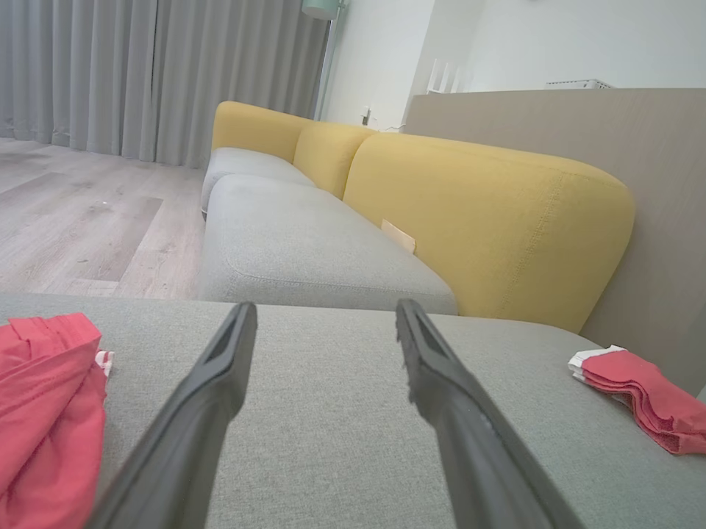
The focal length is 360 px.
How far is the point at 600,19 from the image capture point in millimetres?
1303

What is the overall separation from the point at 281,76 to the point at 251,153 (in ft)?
4.603

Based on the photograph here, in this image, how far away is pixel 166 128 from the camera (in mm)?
3230

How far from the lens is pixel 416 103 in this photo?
1878mm

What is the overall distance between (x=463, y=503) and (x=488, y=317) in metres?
0.843

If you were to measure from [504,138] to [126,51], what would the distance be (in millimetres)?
3238

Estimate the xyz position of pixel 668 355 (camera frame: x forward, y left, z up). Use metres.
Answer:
(0.789, -0.676, -0.195)

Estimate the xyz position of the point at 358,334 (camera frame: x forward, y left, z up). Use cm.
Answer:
(45.6, -0.7, -9.0)

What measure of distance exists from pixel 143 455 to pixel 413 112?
80.27 inches

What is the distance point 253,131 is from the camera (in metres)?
2.709

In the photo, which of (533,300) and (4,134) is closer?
(533,300)

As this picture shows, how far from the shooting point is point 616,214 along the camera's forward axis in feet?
2.654

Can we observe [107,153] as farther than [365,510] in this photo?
Yes

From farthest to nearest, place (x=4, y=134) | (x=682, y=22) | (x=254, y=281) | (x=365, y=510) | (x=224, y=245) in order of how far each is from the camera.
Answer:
(x=4, y=134), (x=682, y=22), (x=224, y=245), (x=254, y=281), (x=365, y=510)

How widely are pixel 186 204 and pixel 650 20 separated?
2.238 m

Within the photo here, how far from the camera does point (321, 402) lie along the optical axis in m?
0.314

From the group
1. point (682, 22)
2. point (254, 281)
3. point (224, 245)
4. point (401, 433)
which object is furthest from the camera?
point (682, 22)

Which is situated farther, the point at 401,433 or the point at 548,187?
the point at 548,187

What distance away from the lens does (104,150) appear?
10.119 feet

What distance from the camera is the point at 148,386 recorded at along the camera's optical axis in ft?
0.920

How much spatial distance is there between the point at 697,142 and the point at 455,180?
502mm

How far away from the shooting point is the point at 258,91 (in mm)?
3407

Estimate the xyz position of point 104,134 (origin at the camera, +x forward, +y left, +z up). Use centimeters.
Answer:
(304.5, 221.1, 117.2)
